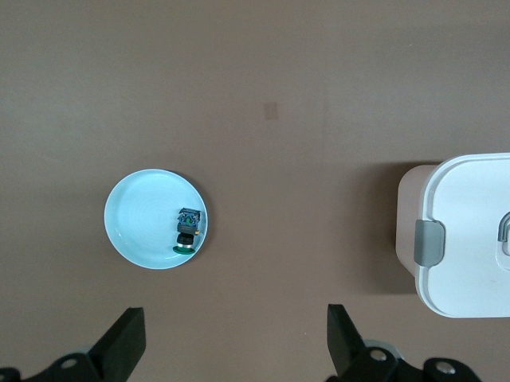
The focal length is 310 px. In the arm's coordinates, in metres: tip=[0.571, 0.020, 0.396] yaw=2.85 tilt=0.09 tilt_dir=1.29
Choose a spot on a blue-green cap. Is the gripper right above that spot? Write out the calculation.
Blue-green cap: pixel (184, 250)
Going straight down, the gripper lands at: (251, 190)
Error right in the image: about -0.121 m
Error up in the image: about -0.100 m
Image right, in the arm's axes = (cos(yaw), sin(yaw)) = (cos(2.85), sin(2.85)) = (-0.958, 0.287)
Image up, in the arm's axes = (-sin(yaw), cos(yaw)) = (-0.287, -0.958)
Move = error right * image right + error up * image up = -0.121 * (-0.958, 0.287) + (-0.100) * (-0.287, -0.958) = (0.145, 0.061) m
New position = tip + move = (0.571, 0.020) + (0.145, 0.061) = (0.716, 0.081) m
Distance to move = sqrt(0.145^2 + 0.061^2) = 0.157 m
Lined up (within 0.02 m)? 0.157 >= 0.02, so no
